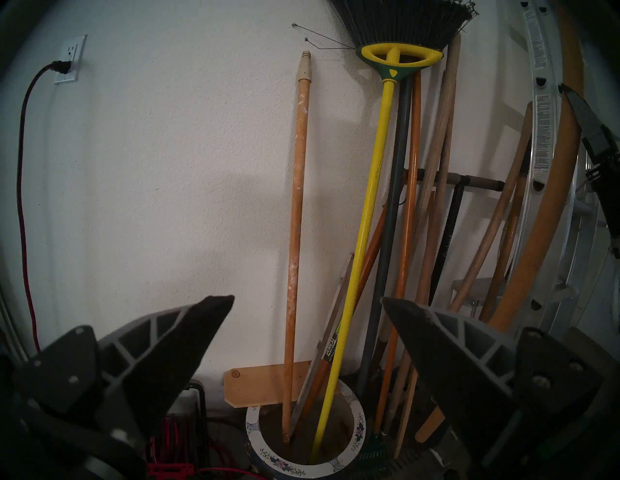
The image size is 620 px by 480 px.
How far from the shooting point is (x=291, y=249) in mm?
539

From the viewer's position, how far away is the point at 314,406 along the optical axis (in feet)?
2.50

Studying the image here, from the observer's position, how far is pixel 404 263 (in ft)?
1.97

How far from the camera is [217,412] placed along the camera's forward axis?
821 millimetres

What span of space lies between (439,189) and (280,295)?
1.762 ft

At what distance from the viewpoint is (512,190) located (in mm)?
632

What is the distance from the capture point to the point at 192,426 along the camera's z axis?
0.68 meters

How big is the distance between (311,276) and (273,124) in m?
0.42

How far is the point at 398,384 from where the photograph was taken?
68.9cm

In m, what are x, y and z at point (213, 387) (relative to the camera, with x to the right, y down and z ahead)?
(-0.335, 0.528, 0.767)

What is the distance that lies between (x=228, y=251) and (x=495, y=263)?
1.09 m

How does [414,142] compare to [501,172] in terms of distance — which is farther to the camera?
[501,172]

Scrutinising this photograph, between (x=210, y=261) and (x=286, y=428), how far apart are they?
56.3cm

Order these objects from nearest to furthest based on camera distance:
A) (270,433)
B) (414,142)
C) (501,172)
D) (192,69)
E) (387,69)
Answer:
1. (192,69)
2. (387,69)
3. (414,142)
4. (270,433)
5. (501,172)

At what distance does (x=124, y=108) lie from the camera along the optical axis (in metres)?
0.42

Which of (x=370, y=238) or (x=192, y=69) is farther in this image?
(x=370, y=238)

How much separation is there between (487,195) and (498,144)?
186 mm

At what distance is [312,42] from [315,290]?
0.65 metres

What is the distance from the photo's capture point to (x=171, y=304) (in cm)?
61.4

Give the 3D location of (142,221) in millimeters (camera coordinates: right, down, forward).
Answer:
(-391, -42, 517)

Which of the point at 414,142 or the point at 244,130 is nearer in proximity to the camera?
the point at 244,130

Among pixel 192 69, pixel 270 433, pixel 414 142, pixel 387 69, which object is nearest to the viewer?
pixel 192 69

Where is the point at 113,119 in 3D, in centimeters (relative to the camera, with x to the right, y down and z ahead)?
(-41.5, -25.5, 42.1)
